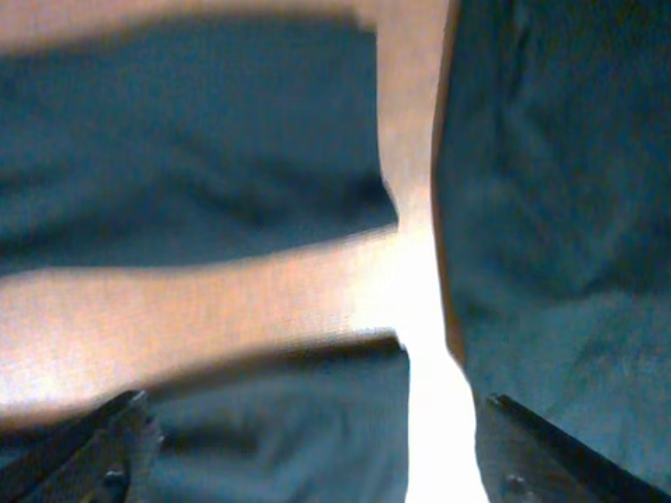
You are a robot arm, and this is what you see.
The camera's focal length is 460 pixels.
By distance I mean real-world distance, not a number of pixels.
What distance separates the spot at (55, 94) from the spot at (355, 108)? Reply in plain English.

Straight-line distance, the spot at (55, 94) to the spot at (355, 108): 7 inches.

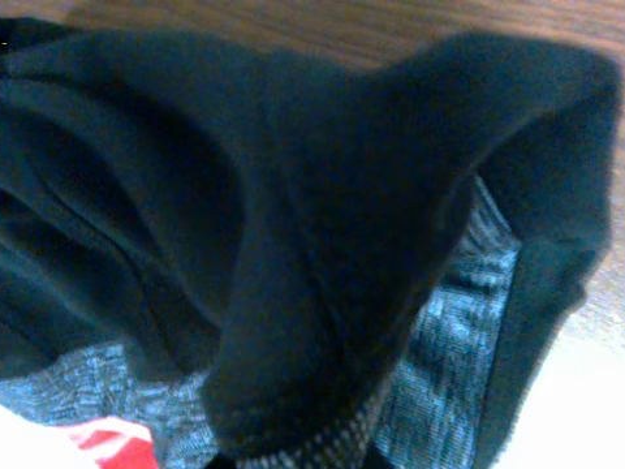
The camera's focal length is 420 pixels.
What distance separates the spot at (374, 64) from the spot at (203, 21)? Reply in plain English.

Straight-line distance, the spot at (374, 64) to the spot at (203, 21): 3 inches.

